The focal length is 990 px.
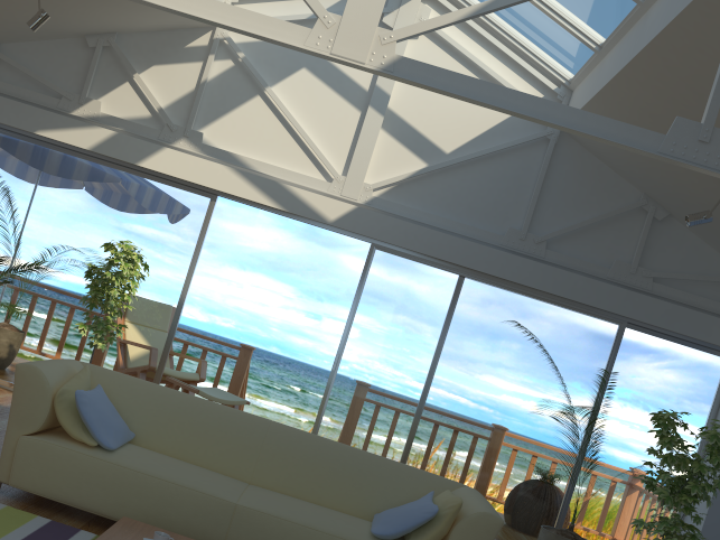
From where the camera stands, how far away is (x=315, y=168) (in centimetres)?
787

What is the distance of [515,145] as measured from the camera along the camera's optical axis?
25.7 feet

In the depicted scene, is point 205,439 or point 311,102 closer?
point 205,439

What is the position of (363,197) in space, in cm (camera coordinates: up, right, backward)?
(56, 2, -780)

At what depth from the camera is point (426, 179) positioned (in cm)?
787

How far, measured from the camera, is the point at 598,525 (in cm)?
774

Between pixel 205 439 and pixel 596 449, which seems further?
pixel 596 449

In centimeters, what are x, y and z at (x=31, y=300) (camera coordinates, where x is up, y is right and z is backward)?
(-24, -262, -780)

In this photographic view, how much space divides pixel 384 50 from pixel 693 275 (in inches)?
185

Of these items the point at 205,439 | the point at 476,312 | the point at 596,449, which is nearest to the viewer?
the point at 205,439

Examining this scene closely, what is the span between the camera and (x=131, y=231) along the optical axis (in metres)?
7.85

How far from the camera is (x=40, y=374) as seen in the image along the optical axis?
464 cm

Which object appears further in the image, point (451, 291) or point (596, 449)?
point (451, 291)

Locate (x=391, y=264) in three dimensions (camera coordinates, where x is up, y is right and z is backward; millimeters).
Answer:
(37, 241, -7797)

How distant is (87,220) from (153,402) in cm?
298

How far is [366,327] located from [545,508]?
1963 millimetres

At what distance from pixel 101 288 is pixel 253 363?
728 centimetres

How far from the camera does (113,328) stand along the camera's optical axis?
7170 mm

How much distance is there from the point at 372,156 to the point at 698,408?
3190 millimetres

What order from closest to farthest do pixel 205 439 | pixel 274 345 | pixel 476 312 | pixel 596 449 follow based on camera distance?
1. pixel 205 439
2. pixel 596 449
3. pixel 476 312
4. pixel 274 345

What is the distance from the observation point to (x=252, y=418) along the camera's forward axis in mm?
5387

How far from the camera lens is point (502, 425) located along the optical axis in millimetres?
7728

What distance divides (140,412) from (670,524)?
3049mm
